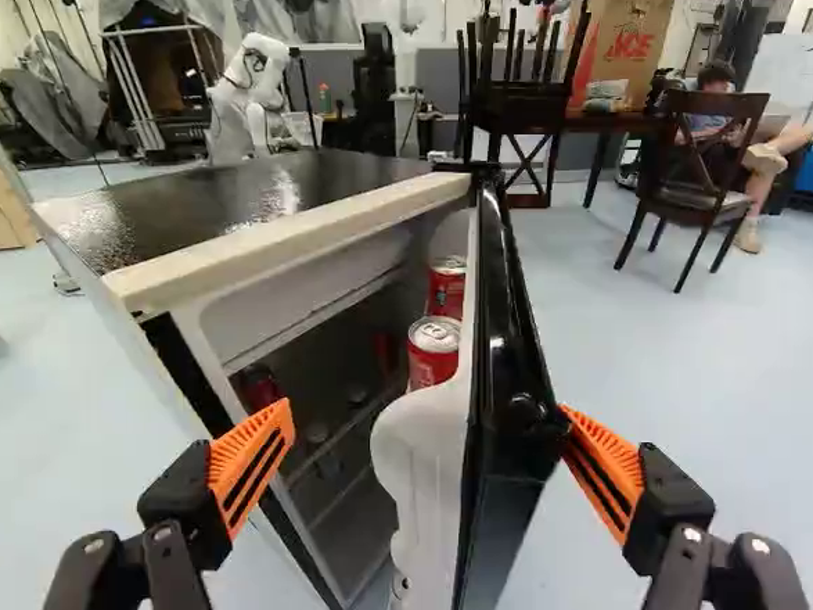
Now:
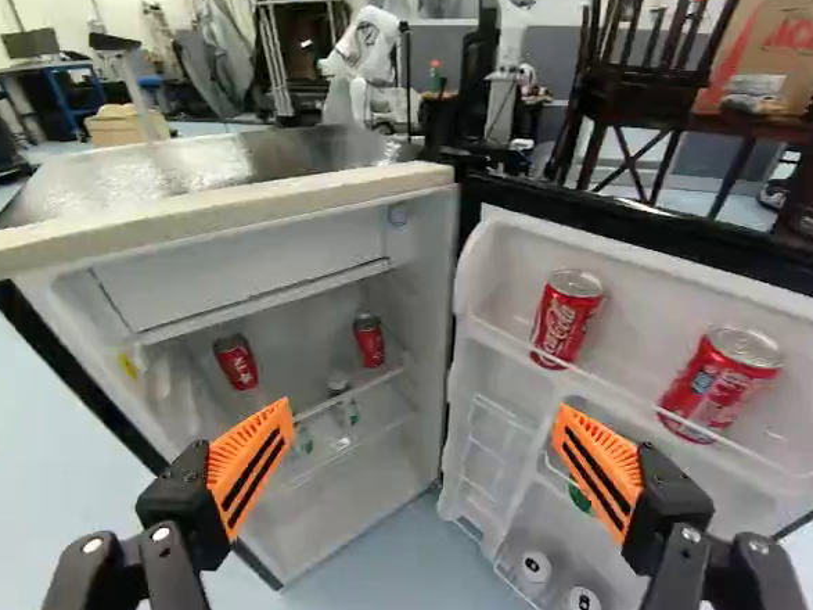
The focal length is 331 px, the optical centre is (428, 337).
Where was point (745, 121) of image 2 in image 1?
[603, 119]
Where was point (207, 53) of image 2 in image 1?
[44, 92]
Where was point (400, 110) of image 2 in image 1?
[303, 133]
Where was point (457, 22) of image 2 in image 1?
[335, 47]
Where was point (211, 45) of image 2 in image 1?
[47, 82]
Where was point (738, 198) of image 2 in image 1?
[603, 183]
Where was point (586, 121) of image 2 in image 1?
[478, 131]
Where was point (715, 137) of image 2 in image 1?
[575, 136]
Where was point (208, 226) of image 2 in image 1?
[325, 242]
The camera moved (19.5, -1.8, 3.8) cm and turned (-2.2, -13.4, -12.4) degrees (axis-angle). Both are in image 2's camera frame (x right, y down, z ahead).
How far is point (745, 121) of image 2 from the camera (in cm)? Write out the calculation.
Match in image 1: (603, 119)
Lens distortion: too large to triangulate
Depth ~ 152.7 cm
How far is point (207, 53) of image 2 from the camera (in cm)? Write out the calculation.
Match in image 1: (44, 92)
Lens distortion: too large to triangulate
Depth ~ 580.6 cm
